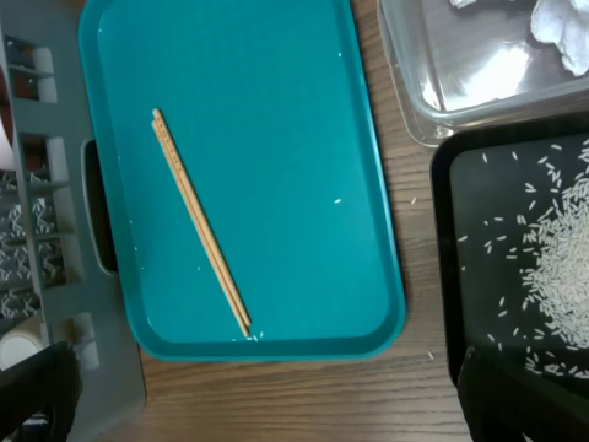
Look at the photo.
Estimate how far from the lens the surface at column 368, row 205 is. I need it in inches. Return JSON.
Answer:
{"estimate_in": 12.9}
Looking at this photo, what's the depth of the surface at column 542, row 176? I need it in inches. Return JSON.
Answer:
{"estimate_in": 11.0}
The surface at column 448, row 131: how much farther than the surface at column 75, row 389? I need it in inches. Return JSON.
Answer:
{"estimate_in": 8.2}
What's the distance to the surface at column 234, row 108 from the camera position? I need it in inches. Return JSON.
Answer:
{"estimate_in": 14.6}
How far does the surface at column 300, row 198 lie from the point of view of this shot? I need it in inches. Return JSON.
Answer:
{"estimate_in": 13.8}
